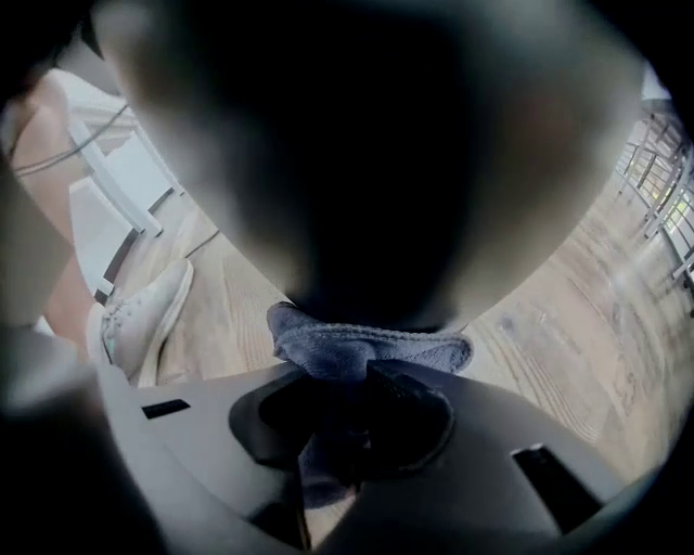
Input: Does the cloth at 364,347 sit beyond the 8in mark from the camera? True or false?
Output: False
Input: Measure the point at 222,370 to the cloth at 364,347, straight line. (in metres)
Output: About 0.180m
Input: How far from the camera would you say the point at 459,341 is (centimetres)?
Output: About 9.6cm
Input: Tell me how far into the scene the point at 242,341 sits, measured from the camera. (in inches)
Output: About 6.6in
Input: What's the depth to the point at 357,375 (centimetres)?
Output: About 8.2cm
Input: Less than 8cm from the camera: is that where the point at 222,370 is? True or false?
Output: False
